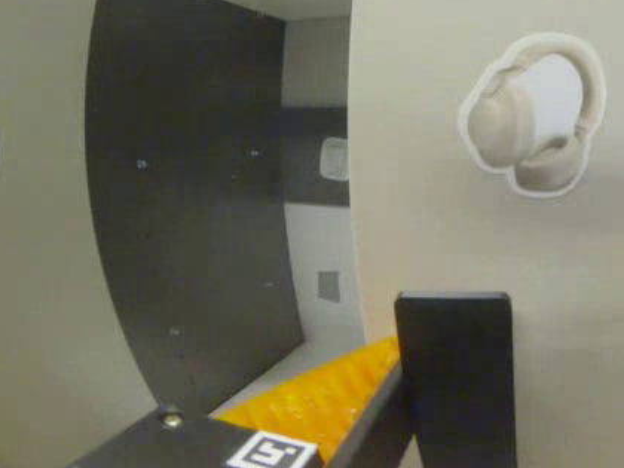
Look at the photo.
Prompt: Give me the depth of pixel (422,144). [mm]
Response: around 137 millimeters

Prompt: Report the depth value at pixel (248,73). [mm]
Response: around 443 millimeters

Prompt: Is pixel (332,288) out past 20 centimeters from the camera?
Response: yes

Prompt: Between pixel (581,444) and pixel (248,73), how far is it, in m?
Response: around 0.426 meters

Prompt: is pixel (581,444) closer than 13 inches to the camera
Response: yes

